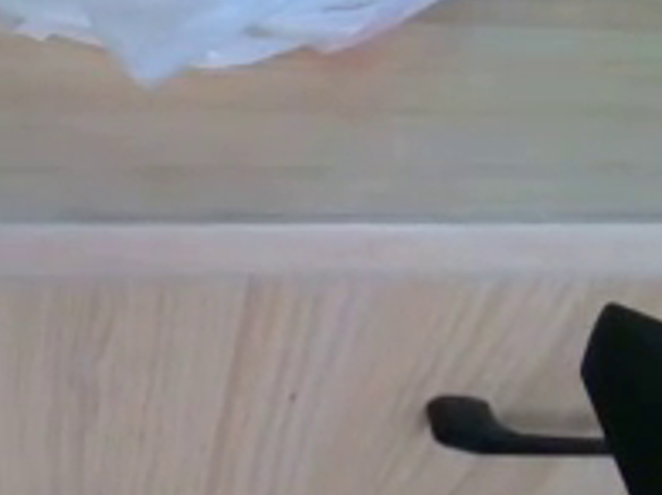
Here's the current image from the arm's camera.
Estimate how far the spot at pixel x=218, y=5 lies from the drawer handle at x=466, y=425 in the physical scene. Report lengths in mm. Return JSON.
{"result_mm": 163}
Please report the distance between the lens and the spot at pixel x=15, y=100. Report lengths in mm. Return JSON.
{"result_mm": 328}
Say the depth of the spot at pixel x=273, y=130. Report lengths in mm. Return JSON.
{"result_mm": 342}
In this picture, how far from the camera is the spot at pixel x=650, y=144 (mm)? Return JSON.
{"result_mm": 372}
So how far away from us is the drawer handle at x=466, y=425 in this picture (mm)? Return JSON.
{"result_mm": 374}
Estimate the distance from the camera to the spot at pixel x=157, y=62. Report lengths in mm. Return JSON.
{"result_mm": 284}
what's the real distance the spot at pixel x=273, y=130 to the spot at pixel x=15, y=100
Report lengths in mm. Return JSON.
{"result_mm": 77}
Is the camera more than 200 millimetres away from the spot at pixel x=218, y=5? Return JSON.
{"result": true}
